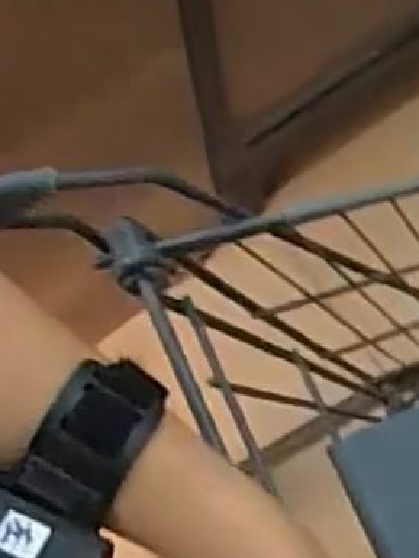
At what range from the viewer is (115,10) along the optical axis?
857mm

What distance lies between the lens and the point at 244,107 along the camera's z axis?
1169 mm

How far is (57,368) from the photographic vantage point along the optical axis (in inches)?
15.70

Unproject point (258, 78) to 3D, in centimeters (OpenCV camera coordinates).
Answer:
(5.4, -21.7, 115.0)

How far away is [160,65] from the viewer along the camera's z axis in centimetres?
97.7

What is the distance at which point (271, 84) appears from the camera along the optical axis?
117.8cm

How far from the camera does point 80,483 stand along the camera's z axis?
0.390m

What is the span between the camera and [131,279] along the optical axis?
0.522 meters

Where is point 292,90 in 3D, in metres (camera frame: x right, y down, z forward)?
(0.096, -0.219, 1.229)

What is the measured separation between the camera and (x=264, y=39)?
1106 millimetres

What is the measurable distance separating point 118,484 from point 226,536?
0.143 feet

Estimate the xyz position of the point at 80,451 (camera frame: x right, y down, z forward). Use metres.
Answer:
(-0.046, 0.062, 0.387)

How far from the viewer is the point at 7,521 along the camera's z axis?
0.375 m
